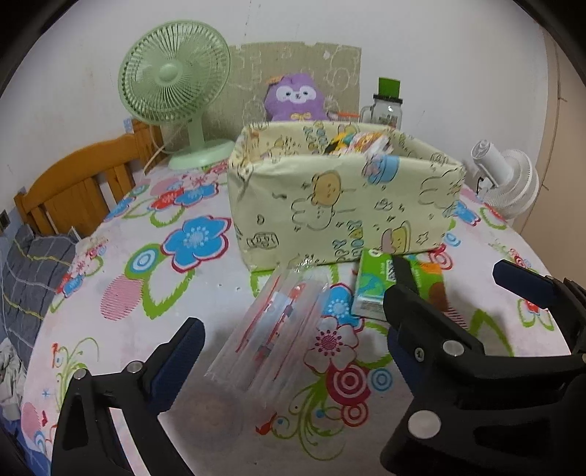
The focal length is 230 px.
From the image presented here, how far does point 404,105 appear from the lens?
50.4cm

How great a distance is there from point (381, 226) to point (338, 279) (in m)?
0.057

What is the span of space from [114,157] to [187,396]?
700 millimetres

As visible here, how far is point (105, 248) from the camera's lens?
226 millimetres

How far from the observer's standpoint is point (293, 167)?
126 mm

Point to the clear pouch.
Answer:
(275, 330)

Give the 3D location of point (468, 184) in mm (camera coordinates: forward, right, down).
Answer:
(696, 715, -295)

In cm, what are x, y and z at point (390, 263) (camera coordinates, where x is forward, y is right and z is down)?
(16.3, 7.3, 0.6)

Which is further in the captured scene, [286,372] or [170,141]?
[170,141]

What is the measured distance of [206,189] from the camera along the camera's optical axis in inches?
12.83

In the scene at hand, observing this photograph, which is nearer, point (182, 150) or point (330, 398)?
point (330, 398)

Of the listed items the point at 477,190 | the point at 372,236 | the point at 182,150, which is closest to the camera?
the point at 372,236

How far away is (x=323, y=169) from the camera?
129 millimetres

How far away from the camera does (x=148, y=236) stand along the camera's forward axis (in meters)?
0.240

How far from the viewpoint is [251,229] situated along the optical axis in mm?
155

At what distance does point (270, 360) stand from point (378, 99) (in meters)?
0.538

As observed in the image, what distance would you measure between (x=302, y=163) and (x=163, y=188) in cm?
33.4

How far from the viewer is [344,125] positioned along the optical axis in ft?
0.799
